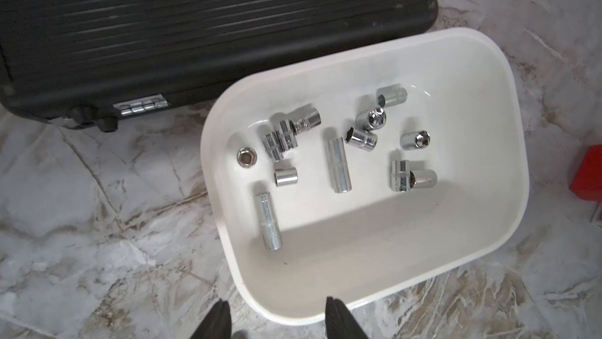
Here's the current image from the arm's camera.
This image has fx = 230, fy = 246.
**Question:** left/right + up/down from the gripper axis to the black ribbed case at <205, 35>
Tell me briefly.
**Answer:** You'd move 4.6 centimetres left and 10.1 centimetres up.

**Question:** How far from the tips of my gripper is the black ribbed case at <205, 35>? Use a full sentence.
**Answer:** The black ribbed case at <205, 35> sits 15.2 centimetres from the gripper's fingertips.

